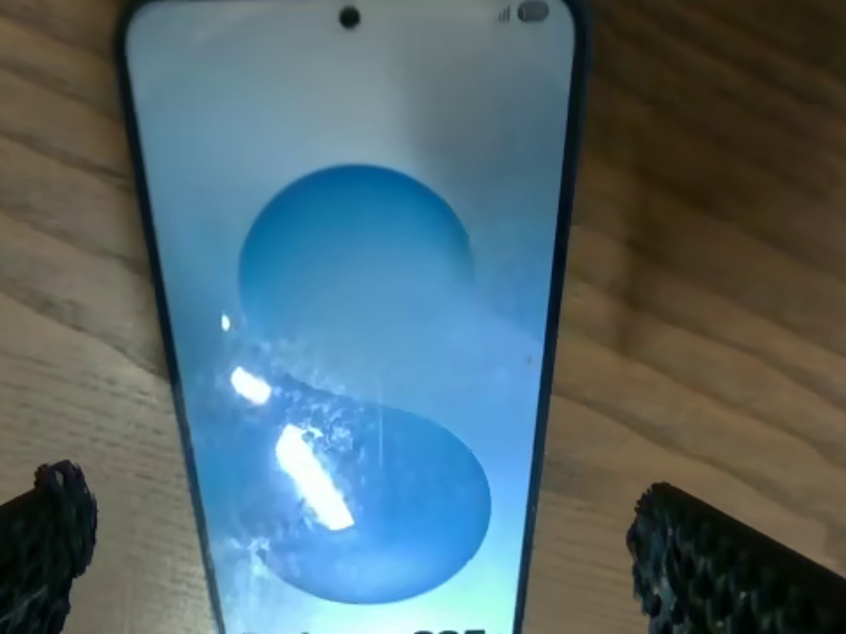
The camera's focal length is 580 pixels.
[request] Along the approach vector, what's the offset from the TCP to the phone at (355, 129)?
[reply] The phone at (355, 129) lies ahead of the gripper tips, along the gripper axis, by 25 millimetres.
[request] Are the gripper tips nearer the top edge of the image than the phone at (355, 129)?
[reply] No.
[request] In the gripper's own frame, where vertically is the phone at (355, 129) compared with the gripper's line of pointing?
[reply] Aligning the fingers with the phone at (355, 129), as seen in the wrist camera, takes a vertical move of 59 millimetres up.
